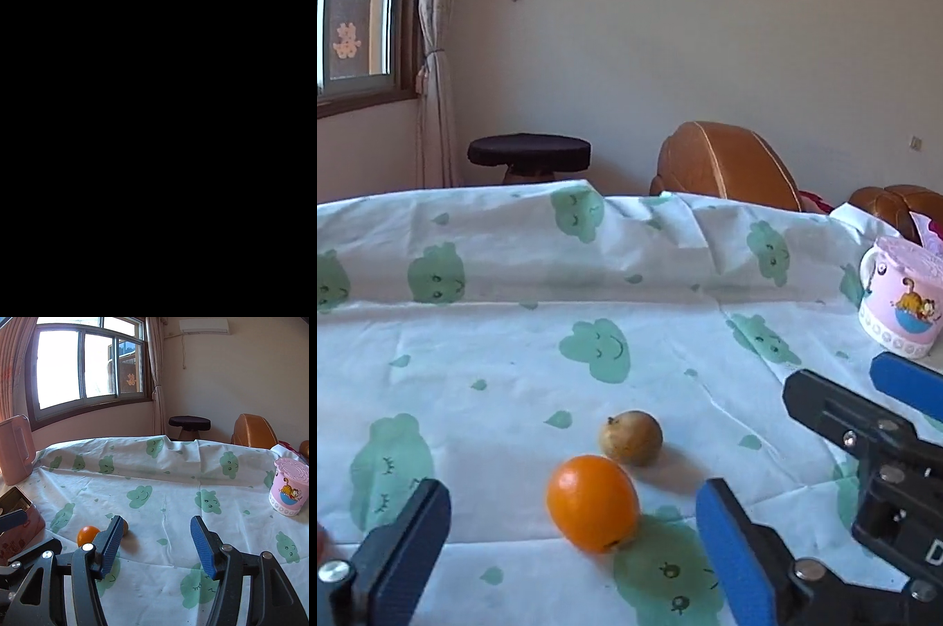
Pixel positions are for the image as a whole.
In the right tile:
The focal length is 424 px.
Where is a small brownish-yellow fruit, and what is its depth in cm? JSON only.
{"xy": [632, 438], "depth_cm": 18.7}
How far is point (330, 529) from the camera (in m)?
0.154
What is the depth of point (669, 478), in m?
0.192
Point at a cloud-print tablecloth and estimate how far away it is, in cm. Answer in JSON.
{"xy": [516, 346], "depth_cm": 26.2}
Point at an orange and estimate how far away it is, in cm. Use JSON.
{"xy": [593, 502], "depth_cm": 15.0}
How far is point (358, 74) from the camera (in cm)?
141.0
